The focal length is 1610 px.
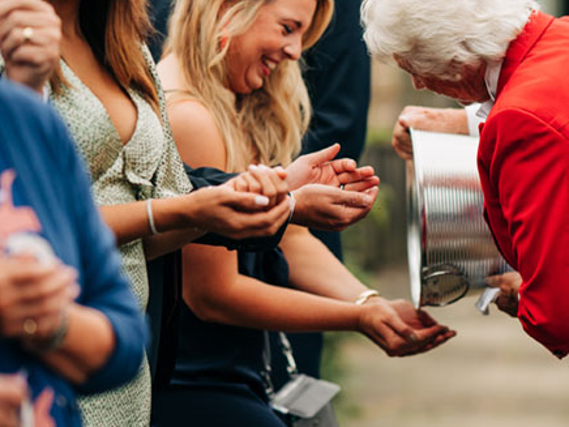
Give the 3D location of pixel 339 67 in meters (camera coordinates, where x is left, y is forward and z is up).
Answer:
(-0.16, 4.63, 0.42)

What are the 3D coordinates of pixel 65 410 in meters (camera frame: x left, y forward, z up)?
(0.30, 2.20, -0.27)

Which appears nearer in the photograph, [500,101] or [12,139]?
[12,139]

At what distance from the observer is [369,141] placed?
10651 mm

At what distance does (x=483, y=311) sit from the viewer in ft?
12.0

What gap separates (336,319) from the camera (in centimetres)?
361

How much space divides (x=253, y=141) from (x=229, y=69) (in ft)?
0.63

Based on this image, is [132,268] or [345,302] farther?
[345,302]

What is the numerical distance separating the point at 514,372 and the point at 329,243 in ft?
13.3

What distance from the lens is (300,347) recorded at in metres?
4.38

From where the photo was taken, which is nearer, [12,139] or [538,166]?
[12,139]

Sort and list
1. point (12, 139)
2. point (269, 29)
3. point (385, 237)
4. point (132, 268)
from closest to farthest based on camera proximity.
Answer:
point (12, 139)
point (132, 268)
point (269, 29)
point (385, 237)

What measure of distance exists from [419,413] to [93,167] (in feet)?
15.4

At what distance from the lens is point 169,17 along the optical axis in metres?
4.15

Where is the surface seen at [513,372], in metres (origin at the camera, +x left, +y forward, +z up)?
(-1.19, 8.31, -0.83)

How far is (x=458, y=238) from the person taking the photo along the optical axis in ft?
11.1

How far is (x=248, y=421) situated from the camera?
3416 millimetres

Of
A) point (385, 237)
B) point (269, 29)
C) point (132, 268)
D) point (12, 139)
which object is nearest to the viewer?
point (12, 139)

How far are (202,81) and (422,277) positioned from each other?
0.66 m

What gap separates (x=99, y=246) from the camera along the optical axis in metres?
2.25

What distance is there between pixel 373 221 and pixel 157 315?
281 inches

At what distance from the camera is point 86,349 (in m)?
2.14

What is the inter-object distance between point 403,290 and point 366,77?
5.63 m
